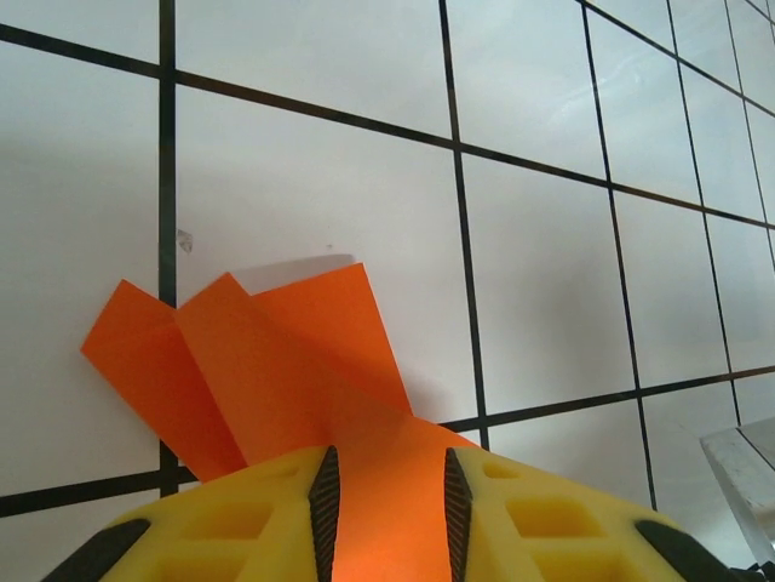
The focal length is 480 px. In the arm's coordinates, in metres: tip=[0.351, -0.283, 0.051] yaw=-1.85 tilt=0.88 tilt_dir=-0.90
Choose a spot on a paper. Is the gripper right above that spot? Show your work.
Paper: pixel (292, 352)
Going straight down, the gripper lands at: (301, 450)
Gap right in the picture ≈ -0.004 m
Gap up in the picture ≈ 0.026 m
Picture right, in the arm's axes = (cos(yaw), sin(yaw)) = (cos(-1.85), sin(-1.85)) = (-0.276, -0.961)
Picture up, in the arm's axes = (-sin(yaw), cos(yaw)) = (0.961, -0.276)
Move = gap right × picture right + gap up × picture up = -0.004 × (-0.276, -0.961) + 0.026 × (0.961, -0.276) = (0.026, -0.003) m
Goal = tip + move = (0.351, -0.283) + (0.026, -0.003) = (0.377, -0.286) m
Distance to move = √(0.026² + (-0.003)²) = 0.026 m
Lined up (within 0.02 m)? 0.026 ≥ 0.02, so no
